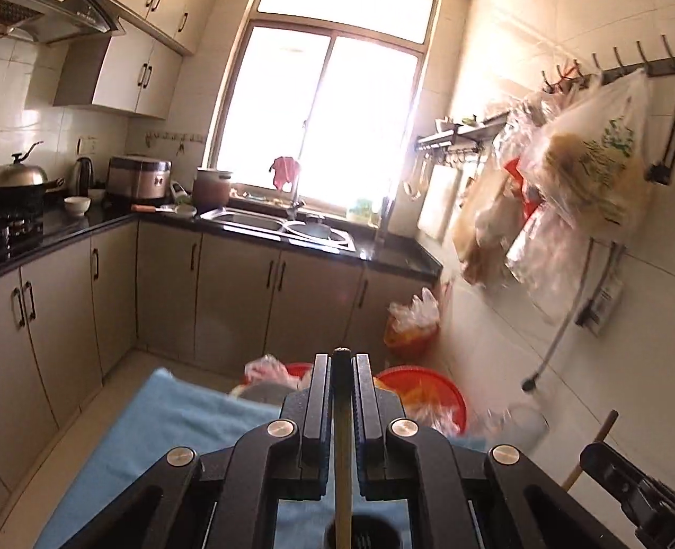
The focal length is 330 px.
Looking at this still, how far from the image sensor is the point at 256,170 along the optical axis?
193.3cm

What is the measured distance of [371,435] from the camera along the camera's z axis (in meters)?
0.08

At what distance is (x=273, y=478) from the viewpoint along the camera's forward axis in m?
0.07

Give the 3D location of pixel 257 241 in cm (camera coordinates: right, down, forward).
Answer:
(-34.7, -14.3, 138.7)

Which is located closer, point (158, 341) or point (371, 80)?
point (158, 341)

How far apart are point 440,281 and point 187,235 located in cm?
115.7

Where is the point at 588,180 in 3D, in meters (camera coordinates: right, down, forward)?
(0.413, -0.157, 0.403)

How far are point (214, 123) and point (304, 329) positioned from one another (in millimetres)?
1351

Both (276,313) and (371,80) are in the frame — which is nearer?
(276,313)

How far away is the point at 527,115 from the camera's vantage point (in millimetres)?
653

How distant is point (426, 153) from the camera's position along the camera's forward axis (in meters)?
1.66

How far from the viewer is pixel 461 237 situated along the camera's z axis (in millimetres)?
1051

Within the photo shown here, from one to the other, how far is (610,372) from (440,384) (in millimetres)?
551

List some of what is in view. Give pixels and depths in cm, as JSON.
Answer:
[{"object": "dark cup", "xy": [362, 545], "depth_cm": 25.4}]

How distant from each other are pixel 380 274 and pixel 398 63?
1.38 meters

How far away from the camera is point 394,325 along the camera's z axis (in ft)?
4.22

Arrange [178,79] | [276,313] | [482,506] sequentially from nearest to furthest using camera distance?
[482,506], [276,313], [178,79]

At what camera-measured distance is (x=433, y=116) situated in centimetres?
173.2
